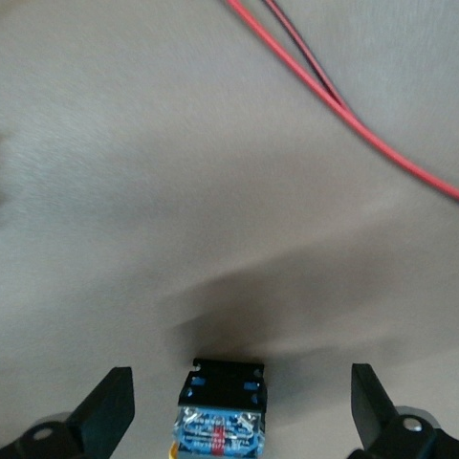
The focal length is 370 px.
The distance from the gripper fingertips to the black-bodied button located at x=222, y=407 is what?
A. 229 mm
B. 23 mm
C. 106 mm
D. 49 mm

B

